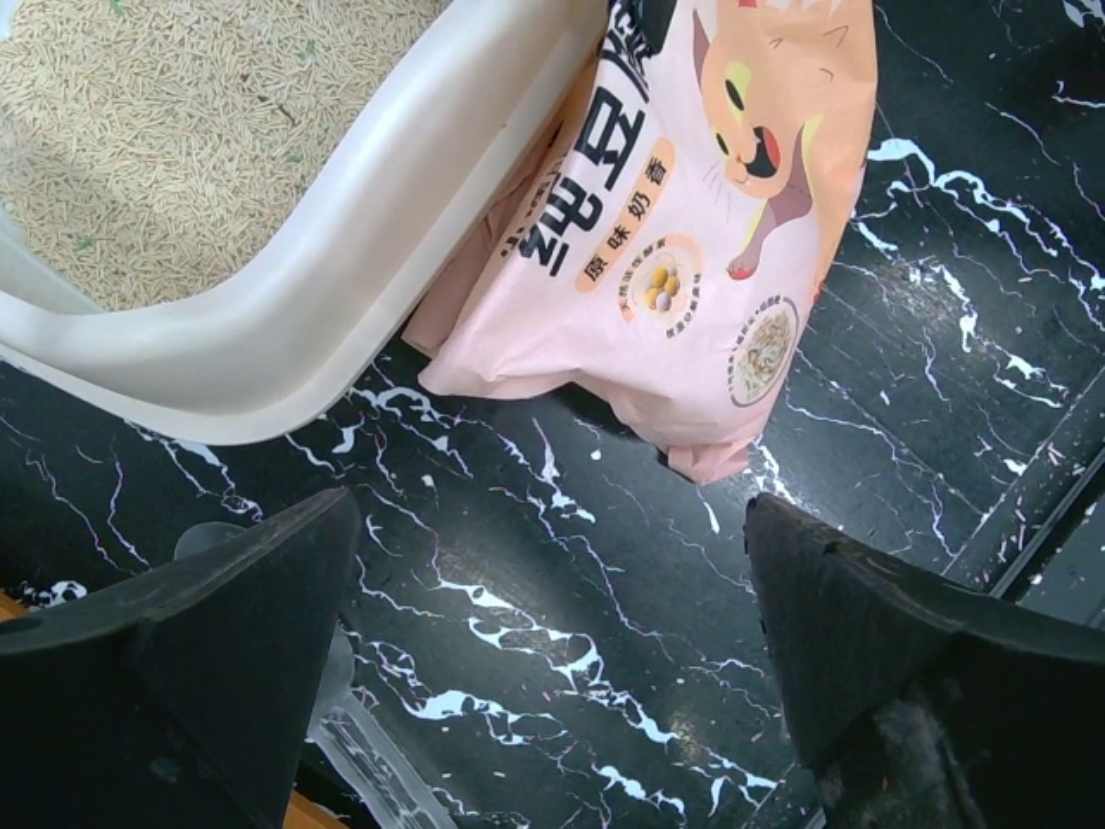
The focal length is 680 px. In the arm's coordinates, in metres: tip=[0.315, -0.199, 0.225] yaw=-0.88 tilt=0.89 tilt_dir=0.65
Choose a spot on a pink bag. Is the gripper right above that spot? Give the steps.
Pink bag: at (646, 266)
Where the gripper would land: (528, 465)
Gap right in the picture ≈ 0.037 m
Gap up in the picture ≈ 0.075 m
Picture right, in the arm's axes = (cos(yaw), sin(yaw)) = (cos(-0.88), sin(-0.88)) = (0.637, -0.771)
Picture up, in the arm's axes = (-sin(yaw), cos(yaw)) = (0.771, 0.637)
Move = gap right × picture right + gap up × picture up = 0.037 × (0.637, -0.771) + 0.075 × (0.771, 0.637) = (0.081, 0.019) m
Goal = tip + move = (0.315, -0.199) + (0.081, 0.019) = (0.396, -0.180) m
Length of the move = √(0.081² + 0.019²) = 0.083 m
Lined up (within 0.02 m)? 0.083 ≥ 0.02, so no
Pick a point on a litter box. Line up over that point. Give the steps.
Litter box: at (244, 361)
Where the gripper would land: (528, 465)
Gap right in the picture ≈ -0.100 m
Gap up in the picture ≈ 0.040 m
Picture right, in the arm's axes = (cos(yaw), sin(yaw)) = (cos(-0.88), sin(-0.88)) = (0.637, -0.771)
Picture up, in the arm's axes = (-sin(yaw), cos(yaw)) = (0.771, 0.637)
Move = gap right × picture right + gap up × picture up = -0.100 × (0.637, -0.771) + 0.040 × (0.771, 0.637) = (-0.033, 0.103) m
Goal = tip + move = (0.315, -0.199) + (-0.033, 0.103) = (0.282, -0.096) m
Length of the move = √((-0.033)² + 0.103²) = 0.108 m
Lined up already (within 0.02 m)? 0.108 ≥ 0.02, so no
